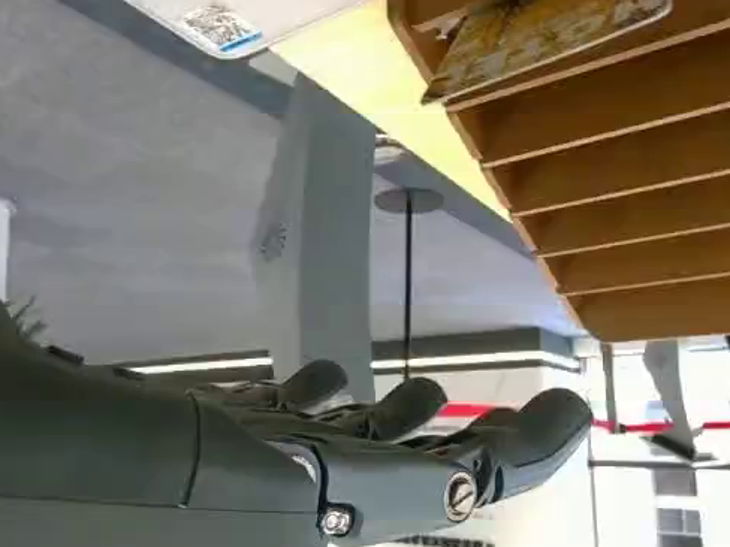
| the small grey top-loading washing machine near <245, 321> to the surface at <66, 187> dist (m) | no small grey top-loading washing machine in this image |
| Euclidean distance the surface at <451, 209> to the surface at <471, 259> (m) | 0.7 |
